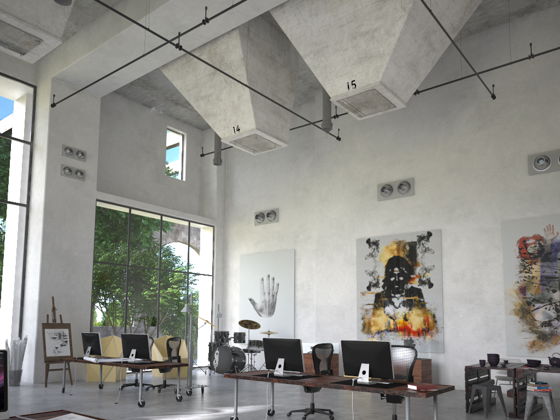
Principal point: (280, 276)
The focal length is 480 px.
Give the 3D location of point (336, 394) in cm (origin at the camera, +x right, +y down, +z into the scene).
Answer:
(121, 251, 1025)

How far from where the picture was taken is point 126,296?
1393cm

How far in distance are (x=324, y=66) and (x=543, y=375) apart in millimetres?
7847

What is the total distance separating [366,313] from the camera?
12.9m

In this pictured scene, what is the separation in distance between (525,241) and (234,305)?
30.7 feet

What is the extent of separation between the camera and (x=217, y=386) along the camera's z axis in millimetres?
11463

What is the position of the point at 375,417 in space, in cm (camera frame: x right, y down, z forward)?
(153, 226, 770)

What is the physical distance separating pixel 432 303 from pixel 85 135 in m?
10.2

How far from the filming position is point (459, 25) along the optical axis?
942 centimetres

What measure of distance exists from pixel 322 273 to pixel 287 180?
3603mm

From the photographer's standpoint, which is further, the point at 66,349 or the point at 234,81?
the point at 66,349

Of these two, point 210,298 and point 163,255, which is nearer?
point 163,255

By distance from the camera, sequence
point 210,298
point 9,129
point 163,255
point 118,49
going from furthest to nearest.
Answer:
point 210,298 > point 163,255 > point 9,129 > point 118,49

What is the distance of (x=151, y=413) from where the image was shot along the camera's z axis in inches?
310

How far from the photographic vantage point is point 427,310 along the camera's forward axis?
1183cm

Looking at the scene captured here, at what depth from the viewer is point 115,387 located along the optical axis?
11.1m

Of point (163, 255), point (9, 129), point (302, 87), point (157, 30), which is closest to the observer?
point (157, 30)

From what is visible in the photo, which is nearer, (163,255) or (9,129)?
(9,129)

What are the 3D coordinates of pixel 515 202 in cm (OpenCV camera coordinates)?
(530, -168, 1080)

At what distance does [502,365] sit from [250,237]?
9.96 meters

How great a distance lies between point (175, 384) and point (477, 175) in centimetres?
858

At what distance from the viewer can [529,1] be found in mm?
10520

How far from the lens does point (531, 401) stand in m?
7.24
